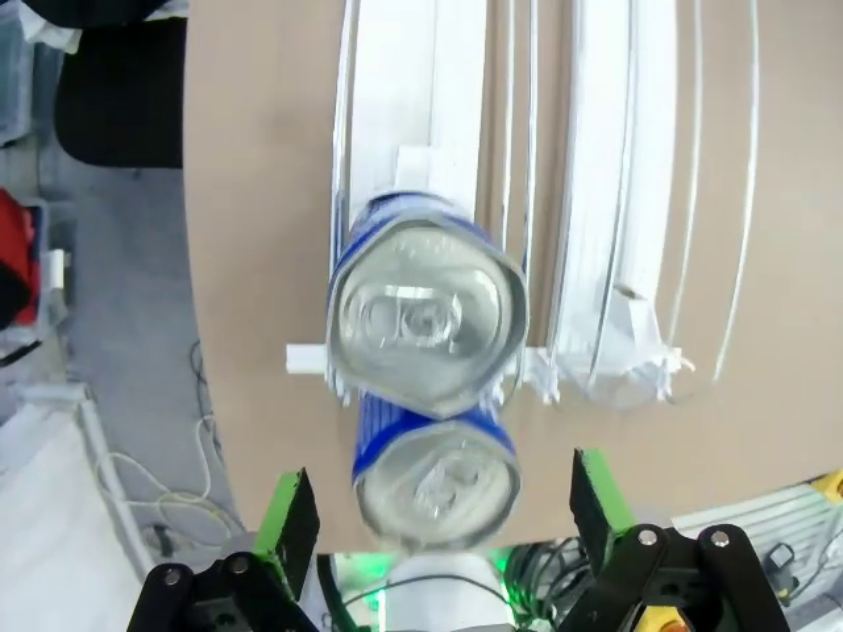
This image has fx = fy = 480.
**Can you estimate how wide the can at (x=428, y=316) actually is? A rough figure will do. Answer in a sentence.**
It measures about 52 millimeters.

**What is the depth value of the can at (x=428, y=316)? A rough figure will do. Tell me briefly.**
Estimated at 121 millimeters.

